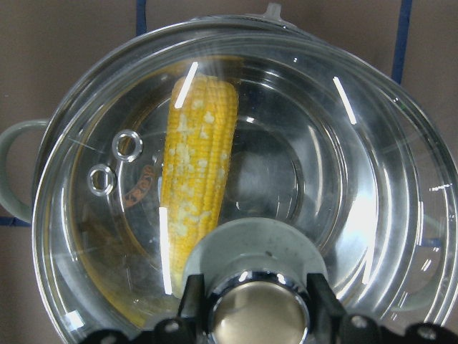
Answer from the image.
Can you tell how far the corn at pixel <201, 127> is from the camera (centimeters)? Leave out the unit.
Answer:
22.9
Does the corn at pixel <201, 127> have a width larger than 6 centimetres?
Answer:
No
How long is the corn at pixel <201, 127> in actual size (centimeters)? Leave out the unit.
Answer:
16.2
